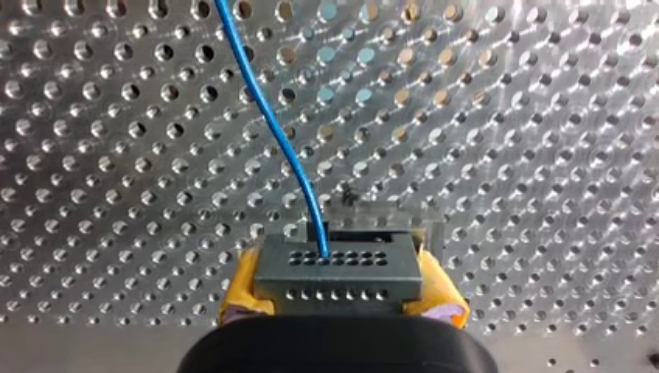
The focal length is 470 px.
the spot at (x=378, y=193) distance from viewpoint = 10.5 inches
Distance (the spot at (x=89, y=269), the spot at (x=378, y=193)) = 7.3 inches
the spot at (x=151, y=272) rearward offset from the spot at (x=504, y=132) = 1.7 inches
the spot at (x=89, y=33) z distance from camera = 9.1 inches
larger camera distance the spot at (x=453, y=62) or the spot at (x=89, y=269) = the spot at (x=89, y=269)
